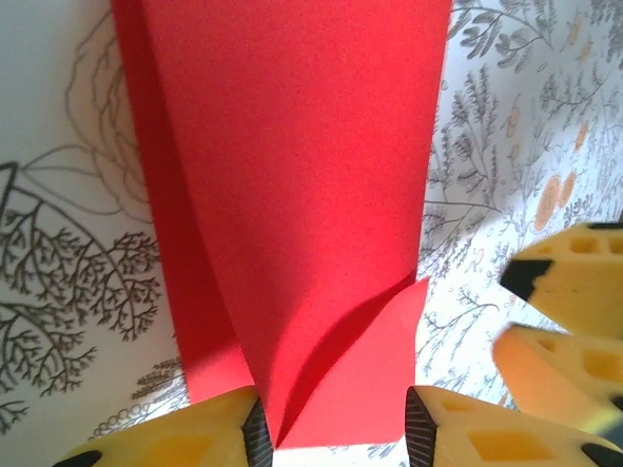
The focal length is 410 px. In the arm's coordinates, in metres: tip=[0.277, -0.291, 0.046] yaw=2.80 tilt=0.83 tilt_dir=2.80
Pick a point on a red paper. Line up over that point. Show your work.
Red paper: pixel (299, 102)
Spot straight below the gripper: (262, 350)
Error right in the picture ~ 0.017 m
Error up in the picture ~ 0.062 m
Picture right, in the arm's axes = (cos(yaw), sin(yaw)) = (cos(2.80), sin(2.80)) = (-0.942, 0.335)
Picture up, in the arm's axes = (-sin(yaw), cos(yaw)) = (-0.335, -0.942)
Move = error right * picture right + error up * picture up = 0.017 * (-0.942, 0.335) + 0.062 * (-0.335, -0.942) = (-0.037, -0.053) m
New position = tip + move = (0.277, -0.291) + (-0.037, -0.053) = (0.240, -0.344) m
Distance to move = sqrt((-0.037)**2 + (-0.053)**2) = 0.065 m
Lined up before the move (within 0.02 m)? 0.065 >= 0.02, so no
